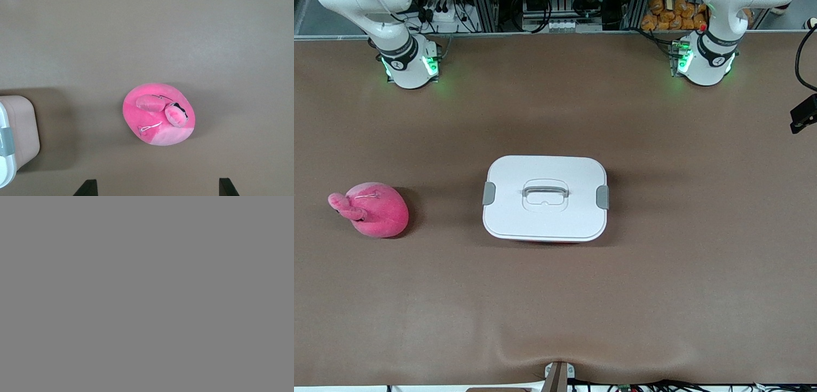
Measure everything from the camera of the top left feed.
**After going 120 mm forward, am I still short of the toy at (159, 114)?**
yes

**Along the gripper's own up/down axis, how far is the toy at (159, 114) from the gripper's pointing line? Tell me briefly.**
Approximately 12 mm up.

